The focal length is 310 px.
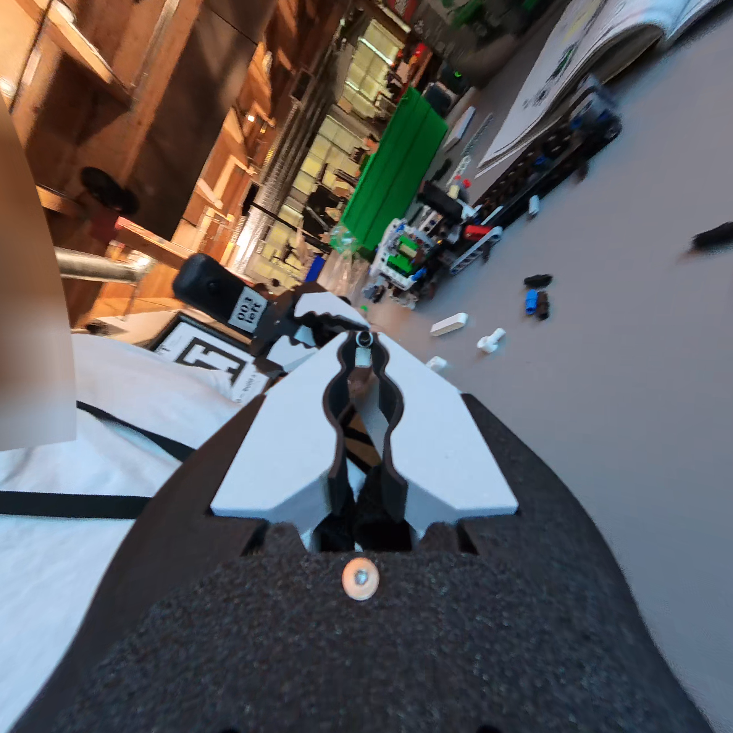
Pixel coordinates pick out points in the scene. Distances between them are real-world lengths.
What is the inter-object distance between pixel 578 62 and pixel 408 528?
306mm

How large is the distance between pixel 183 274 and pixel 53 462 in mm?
164

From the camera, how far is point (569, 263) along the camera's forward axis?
0.533ft

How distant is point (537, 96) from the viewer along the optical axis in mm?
282

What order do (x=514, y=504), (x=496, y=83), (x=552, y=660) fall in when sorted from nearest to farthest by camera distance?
(x=552, y=660)
(x=514, y=504)
(x=496, y=83)

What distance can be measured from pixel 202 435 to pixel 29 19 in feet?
13.616

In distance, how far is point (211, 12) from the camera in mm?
3306

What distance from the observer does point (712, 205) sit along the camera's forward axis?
0.112m

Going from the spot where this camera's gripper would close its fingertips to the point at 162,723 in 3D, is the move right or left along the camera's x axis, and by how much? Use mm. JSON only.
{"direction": "left", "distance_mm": 24}

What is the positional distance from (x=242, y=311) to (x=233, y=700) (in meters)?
0.299

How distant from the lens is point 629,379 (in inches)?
4.41

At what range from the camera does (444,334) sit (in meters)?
0.252

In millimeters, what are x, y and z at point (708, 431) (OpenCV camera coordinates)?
(97, 18, 87)

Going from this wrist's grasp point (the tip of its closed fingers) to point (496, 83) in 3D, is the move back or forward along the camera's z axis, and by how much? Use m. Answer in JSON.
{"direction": "forward", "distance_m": 0.278}

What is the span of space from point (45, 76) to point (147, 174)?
1.005 metres

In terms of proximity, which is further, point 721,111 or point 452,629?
point 721,111

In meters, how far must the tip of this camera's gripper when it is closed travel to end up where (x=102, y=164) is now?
4.706

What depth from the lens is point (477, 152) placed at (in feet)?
1.240

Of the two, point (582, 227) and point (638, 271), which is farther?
point (582, 227)

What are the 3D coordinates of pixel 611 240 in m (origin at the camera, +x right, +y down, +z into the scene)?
(0.116, -0.060, 0.146)

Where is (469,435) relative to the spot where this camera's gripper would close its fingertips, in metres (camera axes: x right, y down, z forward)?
(0.028, 0.033, -0.071)

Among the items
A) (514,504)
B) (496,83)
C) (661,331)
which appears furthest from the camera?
(496,83)

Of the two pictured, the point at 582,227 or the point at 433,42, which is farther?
the point at 433,42

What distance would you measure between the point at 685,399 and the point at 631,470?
2.7cm

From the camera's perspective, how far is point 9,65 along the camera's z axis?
2.358 m

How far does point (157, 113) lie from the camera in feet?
11.305

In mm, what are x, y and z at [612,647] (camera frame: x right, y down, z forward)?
(36, 41, 45)
